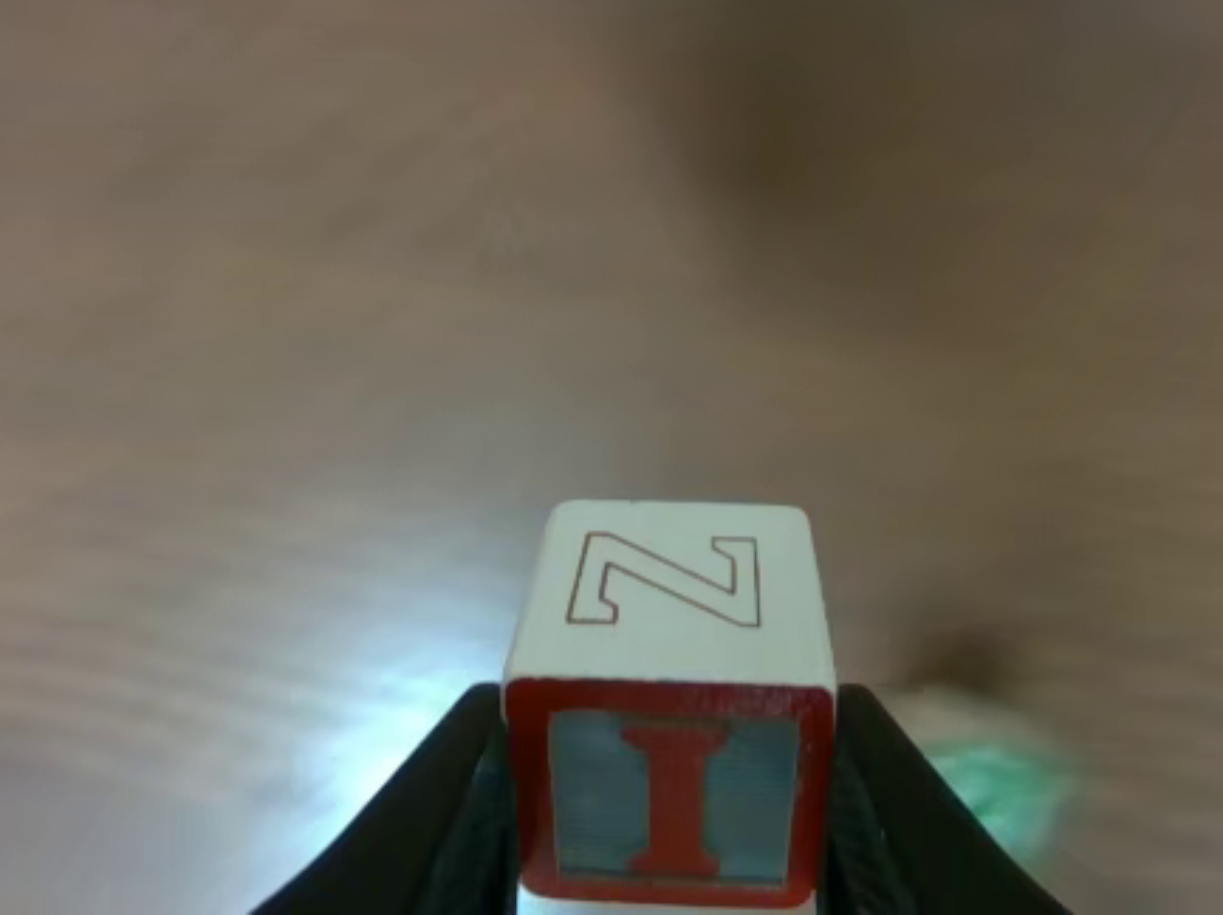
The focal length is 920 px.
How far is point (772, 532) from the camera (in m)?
0.102
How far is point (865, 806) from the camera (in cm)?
7.1
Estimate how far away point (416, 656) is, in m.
0.236
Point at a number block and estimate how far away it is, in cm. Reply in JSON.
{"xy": [667, 687], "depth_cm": 8.0}
